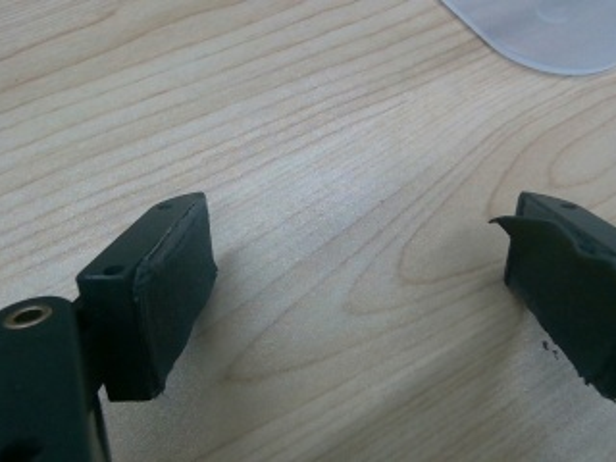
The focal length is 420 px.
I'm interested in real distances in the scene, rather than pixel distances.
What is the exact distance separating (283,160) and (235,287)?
3.9 cm

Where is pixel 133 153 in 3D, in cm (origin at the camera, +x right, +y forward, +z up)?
(-5.0, 12.2, 2.2)

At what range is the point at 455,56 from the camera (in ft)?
0.436

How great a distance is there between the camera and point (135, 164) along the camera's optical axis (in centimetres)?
12.0

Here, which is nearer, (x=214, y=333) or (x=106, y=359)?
(x=106, y=359)

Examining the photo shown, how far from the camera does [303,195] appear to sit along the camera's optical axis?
0.114 m

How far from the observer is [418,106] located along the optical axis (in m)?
0.125

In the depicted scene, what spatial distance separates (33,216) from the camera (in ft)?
0.376

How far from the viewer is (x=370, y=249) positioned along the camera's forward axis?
4.19 inches

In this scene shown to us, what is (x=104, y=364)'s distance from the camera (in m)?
0.069

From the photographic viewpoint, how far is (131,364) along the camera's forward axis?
0.069 meters

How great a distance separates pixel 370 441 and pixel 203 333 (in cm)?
4.5

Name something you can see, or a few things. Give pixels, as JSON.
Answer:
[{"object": "clear box", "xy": [586, 29]}]

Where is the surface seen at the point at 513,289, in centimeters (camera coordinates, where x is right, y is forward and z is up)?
(5.0, 9.9, -1.4)

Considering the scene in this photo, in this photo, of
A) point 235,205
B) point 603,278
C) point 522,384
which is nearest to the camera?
point 603,278

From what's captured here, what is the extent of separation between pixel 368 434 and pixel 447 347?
26 mm

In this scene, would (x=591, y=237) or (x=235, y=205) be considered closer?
(x=591, y=237)
